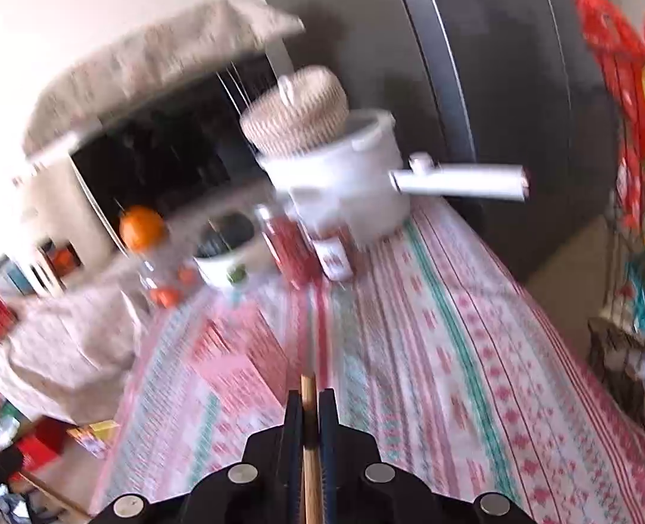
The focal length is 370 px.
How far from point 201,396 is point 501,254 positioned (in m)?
0.66

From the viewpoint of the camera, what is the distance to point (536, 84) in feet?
2.06

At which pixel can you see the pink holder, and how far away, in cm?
(237,363), 35.2 cm

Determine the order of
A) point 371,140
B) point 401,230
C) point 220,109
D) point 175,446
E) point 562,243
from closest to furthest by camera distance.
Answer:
1. point 175,446
2. point 371,140
3. point 401,230
4. point 220,109
5. point 562,243

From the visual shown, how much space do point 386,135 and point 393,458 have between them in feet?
1.48

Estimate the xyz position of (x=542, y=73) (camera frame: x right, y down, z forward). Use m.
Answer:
(0.484, -0.437, 0.630)

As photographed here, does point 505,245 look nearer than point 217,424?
No

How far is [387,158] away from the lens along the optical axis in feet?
1.81

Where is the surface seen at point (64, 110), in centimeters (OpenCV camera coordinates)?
(-46.9, -30.3, 51.7)

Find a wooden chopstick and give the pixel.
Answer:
(312, 491)

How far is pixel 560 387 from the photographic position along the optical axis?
11.10 inches

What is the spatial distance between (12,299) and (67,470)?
54.7 centimetres

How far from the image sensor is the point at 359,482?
2.71 inches

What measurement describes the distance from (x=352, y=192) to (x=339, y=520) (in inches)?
20.23

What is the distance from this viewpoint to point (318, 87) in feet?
1.66

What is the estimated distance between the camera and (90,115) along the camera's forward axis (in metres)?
0.55

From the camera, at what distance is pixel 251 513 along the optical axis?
2.47 inches

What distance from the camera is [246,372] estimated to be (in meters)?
0.36

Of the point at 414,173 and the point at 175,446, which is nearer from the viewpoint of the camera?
the point at 175,446
